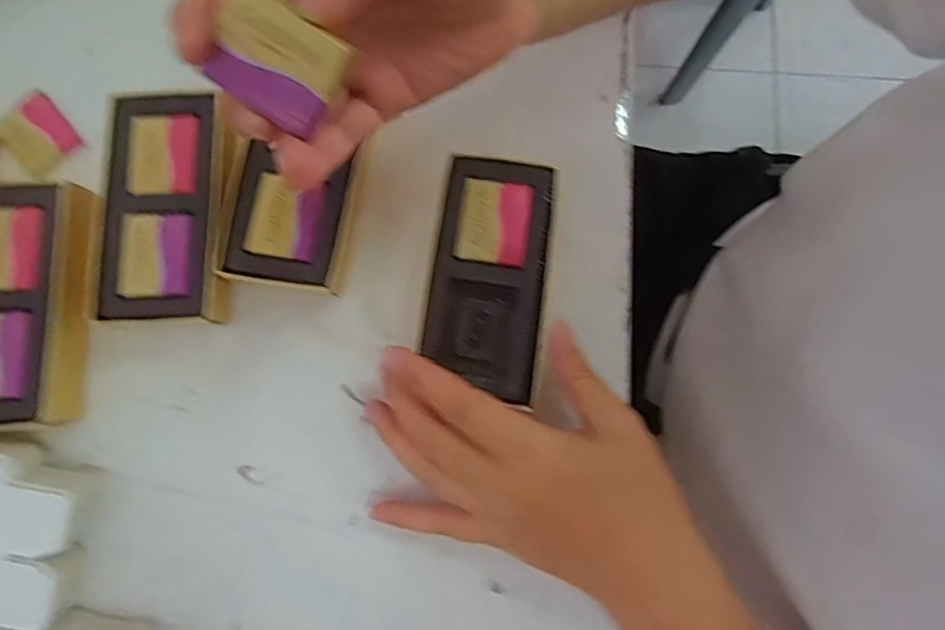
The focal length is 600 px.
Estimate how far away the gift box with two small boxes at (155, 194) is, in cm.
30.0
